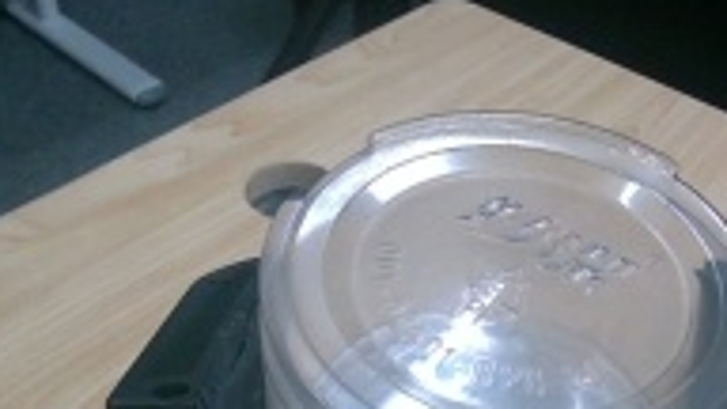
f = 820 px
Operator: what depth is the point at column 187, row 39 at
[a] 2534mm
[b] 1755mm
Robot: [b] 1755mm
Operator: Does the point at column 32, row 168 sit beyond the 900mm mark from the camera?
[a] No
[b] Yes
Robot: [b] Yes
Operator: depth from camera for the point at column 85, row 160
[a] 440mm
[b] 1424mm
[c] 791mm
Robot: [b] 1424mm
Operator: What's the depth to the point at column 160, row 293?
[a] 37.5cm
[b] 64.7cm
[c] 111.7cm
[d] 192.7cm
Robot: [a] 37.5cm
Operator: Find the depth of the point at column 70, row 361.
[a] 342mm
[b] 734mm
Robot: [a] 342mm
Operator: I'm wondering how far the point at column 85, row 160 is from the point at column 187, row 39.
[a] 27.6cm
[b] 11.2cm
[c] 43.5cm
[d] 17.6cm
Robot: [c] 43.5cm
